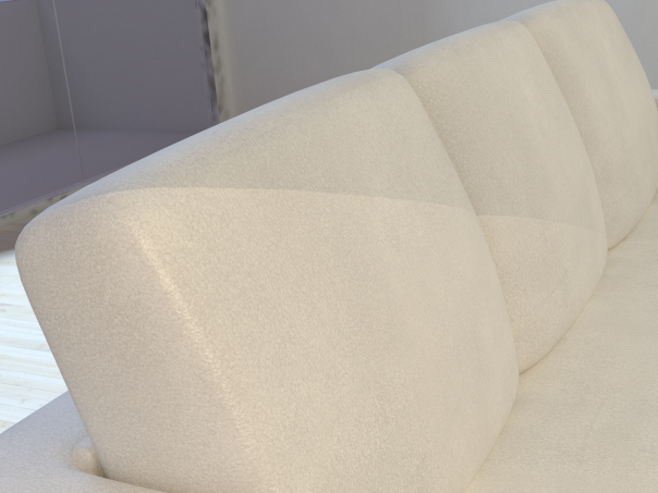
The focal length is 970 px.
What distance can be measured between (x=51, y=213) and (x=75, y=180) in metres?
3.52

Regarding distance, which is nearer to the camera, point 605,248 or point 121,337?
point 121,337

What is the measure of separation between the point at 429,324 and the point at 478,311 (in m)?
0.14

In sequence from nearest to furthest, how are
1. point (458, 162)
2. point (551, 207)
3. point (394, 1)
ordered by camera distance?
1. point (458, 162)
2. point (551, 207)
3. point (394, 1)

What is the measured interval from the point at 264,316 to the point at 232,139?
191mm

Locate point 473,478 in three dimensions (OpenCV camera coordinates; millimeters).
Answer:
(177, 284, 1187)

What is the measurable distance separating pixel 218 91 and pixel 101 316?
4.33 meters

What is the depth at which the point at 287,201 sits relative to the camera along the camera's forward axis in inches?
38.7

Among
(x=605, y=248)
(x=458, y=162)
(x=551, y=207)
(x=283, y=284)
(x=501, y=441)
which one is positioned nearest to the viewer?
(x=283, y=284)

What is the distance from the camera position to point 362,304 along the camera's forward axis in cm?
102

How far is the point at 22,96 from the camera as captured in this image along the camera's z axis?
3997 mm

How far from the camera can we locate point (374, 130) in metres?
1.16

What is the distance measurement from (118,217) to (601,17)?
5.38ft

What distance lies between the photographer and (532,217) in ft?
4.85

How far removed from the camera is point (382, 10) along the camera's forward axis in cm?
463

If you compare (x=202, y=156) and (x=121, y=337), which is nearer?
(x=121, y=337)

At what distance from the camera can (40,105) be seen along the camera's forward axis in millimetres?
4088

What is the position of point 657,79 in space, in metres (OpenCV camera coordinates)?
(1.44, -0.73, 4.12)

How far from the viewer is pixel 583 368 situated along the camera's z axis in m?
1.45

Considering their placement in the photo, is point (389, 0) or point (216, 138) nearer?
point (216, 138)

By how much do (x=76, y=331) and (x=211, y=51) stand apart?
4284 mm

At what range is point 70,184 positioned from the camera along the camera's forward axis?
4275 millimetres

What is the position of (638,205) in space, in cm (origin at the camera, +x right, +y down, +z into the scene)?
(67, -9, 204)
